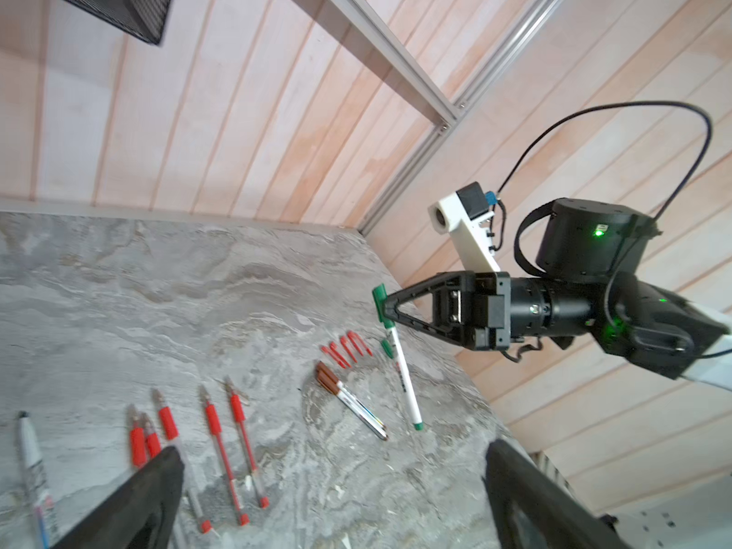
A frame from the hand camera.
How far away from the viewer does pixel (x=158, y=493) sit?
around 2.9 in
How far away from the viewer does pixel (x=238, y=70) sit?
around 17.0 in
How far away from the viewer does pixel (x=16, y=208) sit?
around 12.6 in
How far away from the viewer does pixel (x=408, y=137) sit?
around 32.6 in
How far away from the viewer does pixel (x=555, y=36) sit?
around 28.9 in
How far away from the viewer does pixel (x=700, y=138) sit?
around 25.6 in
